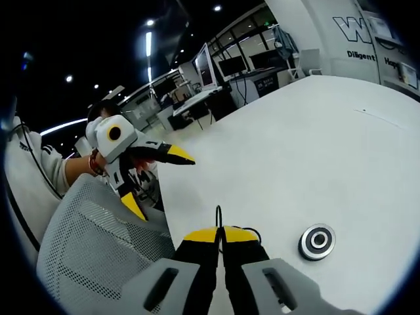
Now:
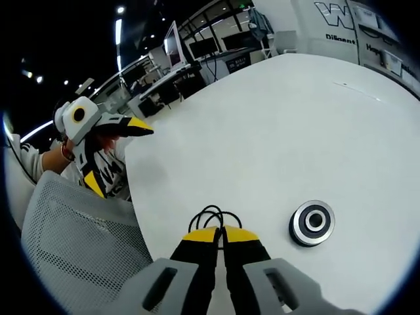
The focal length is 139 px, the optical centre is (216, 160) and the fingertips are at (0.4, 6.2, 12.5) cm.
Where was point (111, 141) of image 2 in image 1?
[145, 163]
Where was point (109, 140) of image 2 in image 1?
[143, 162]
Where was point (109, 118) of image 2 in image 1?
[146, 141]
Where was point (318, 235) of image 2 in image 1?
[321, 251]
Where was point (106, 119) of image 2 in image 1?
[143, 141]
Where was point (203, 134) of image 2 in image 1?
[233, 160]
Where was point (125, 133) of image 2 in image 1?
[163, 159]
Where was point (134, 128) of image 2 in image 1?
[175, 156]
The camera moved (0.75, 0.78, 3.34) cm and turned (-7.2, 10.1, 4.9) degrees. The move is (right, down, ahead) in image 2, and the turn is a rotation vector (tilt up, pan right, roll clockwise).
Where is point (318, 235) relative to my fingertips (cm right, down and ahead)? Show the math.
In image 1: (321, 251)
Lens distortion: too large to triangulate
Estimated depth ~ 7.8 cm
Right of the camera ~ 8.3 cm
Down from the camera ~ 6.1 cm
From the fingertips = (right, down, depth) - fingertips = (8.3, 6.1, 7.8) - (0.4, 6.2, 12.5) = (7.9, -0.1, -4.7) cm
Would closing now pinch that exact spot? no
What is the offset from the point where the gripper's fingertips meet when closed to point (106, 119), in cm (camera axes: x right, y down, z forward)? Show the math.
In image 1: (143, 141)
Lens distortion: too large to triangulate
Estimated depth ~ 18.5 cm
Right of the camera ~ -19.8 cm
Down from the camera ~ -7.6 cm
From the fingertips = (right, down, depth) - fingertips = (-19.8, -7.6, 18.5) - (0.4, 6.2, 12.5) = (-20.2, -13.8, 6.0) cm
Would closing now pinch that exact spot? no
